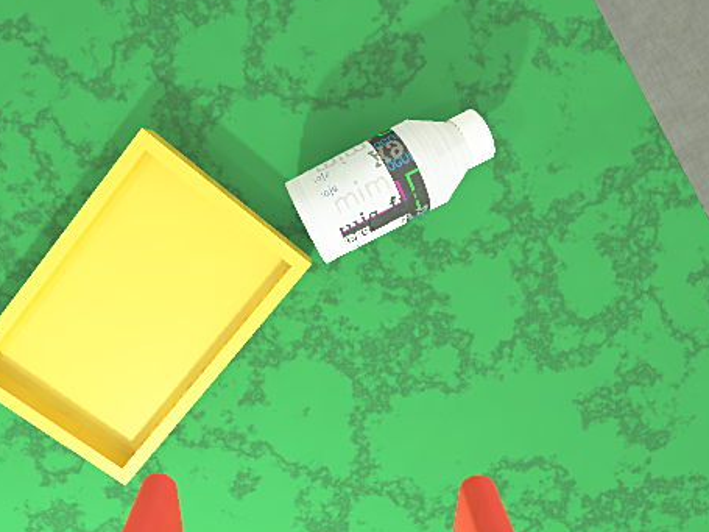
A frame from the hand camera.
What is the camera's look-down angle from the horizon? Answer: 75 deg.
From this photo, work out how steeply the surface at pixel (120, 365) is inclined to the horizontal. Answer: 0 deg.
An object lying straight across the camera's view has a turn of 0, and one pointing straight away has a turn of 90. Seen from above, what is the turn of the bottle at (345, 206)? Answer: 26 deg.
